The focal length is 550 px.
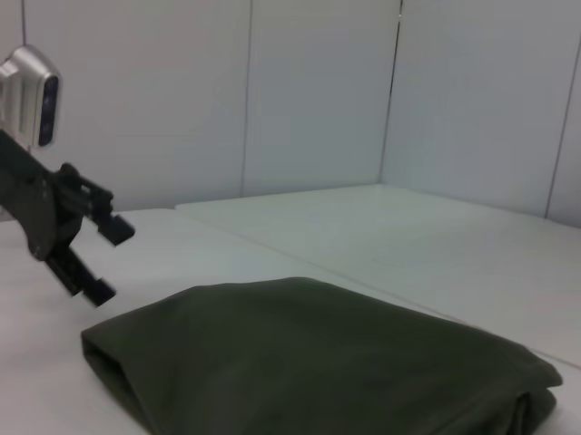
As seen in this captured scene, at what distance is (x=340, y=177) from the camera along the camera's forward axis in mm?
1296

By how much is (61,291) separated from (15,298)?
1.63 inches

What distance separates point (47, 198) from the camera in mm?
447

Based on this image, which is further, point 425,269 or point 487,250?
point 487,250

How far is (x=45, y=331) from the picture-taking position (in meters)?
0.470

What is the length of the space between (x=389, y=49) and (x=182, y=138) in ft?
1.839

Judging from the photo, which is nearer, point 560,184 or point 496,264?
point 496,264

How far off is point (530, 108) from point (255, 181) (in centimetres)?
56.6

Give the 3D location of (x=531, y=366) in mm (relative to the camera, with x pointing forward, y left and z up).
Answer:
(374, -159, -99)

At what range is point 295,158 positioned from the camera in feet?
3.921

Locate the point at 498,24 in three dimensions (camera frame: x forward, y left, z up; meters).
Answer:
(1.116, -0.408, 0.393)

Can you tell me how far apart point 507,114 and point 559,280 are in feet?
1.663

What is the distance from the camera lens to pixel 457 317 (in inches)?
22.34

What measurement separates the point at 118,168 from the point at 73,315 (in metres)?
0.492

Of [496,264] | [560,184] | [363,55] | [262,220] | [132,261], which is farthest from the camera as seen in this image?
[363,55]

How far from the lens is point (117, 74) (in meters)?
0.912

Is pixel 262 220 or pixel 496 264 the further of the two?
pixel 262 220

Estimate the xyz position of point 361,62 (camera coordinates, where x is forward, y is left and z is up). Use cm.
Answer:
(124.0, -14.8, 35.4)

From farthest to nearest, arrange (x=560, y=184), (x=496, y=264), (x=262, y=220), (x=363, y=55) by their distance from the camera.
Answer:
1. (x=363, y=55)
2. (x=560, y=184)
3. (x=262, y=220)
4. (x=496, y=264)

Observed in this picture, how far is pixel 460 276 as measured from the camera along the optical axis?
70.4 cm

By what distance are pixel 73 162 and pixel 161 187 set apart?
0.536 ft

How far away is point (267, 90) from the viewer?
3.624 feet

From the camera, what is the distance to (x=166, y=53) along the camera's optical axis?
95.4 cm
